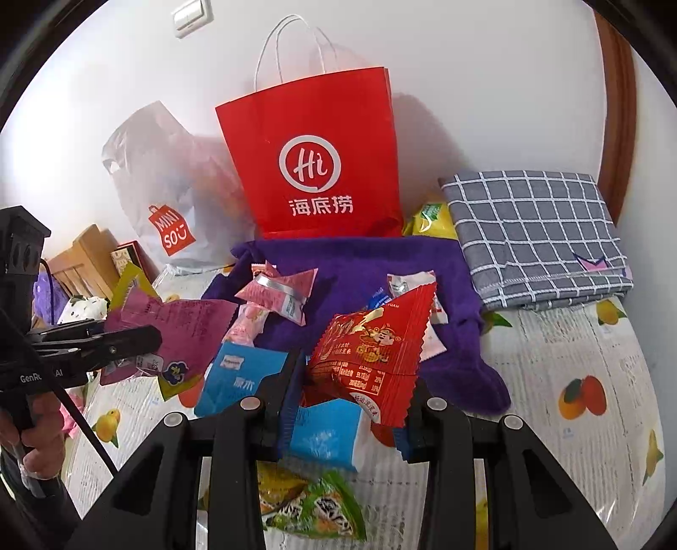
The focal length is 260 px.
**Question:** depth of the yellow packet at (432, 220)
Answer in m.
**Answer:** approx. 0.363 meters

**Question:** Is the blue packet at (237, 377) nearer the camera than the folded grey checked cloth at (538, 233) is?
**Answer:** yes

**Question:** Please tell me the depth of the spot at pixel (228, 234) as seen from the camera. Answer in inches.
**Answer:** approx. 15.7 inches

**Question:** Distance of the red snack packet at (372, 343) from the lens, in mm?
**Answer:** approx. 91 millimeters

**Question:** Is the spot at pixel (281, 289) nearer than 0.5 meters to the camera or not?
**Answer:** yes

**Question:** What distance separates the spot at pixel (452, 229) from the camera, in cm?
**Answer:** approx. 34.7 centimeters

